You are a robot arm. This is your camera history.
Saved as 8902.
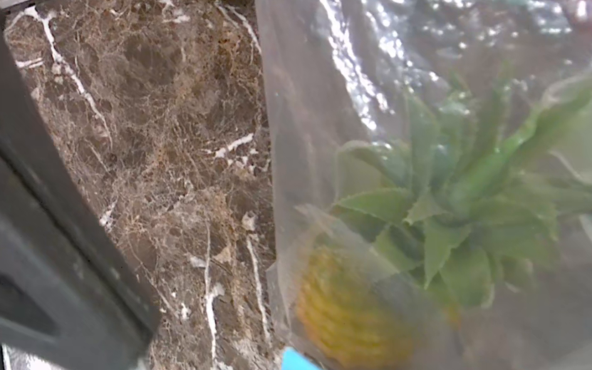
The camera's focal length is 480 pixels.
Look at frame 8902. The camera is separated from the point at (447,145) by 21.2 cm.
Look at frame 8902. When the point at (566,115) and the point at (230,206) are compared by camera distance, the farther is the point at (230,206).
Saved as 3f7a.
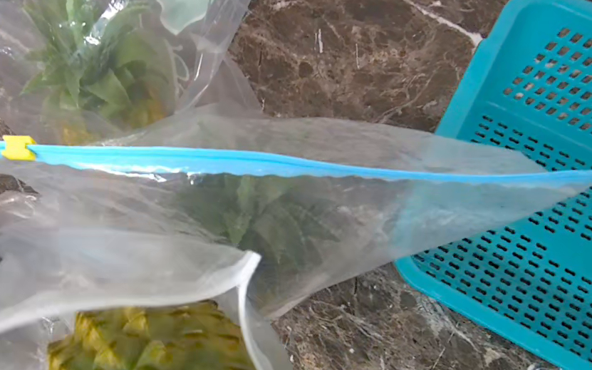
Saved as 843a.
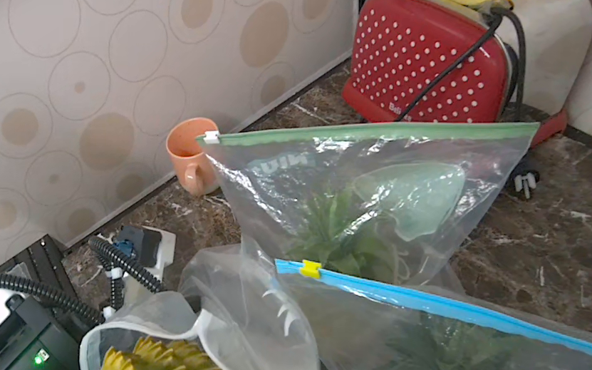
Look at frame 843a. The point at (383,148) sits 44.7 cm from the camera.
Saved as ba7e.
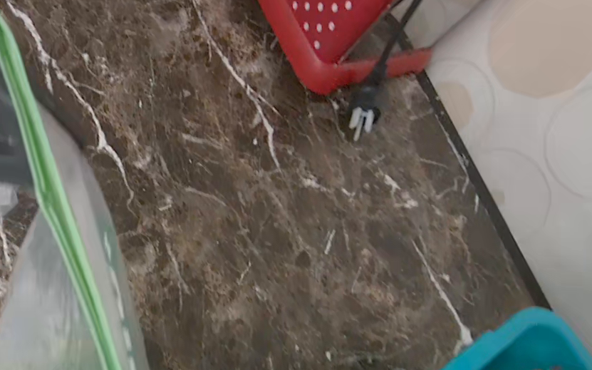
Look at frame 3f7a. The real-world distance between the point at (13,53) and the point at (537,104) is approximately 49.1 cm.
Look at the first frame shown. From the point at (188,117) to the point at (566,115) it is 32.1 cm.
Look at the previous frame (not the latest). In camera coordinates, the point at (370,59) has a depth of 83.1 cm.
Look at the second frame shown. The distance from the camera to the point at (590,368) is 40.3 cm.
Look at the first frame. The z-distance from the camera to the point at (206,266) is 39.9 cm.
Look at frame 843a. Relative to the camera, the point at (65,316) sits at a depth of 30.6 cm.
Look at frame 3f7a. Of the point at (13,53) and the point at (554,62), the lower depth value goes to the point at (13,53).
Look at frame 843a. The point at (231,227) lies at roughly 78.0 cm from the camera.
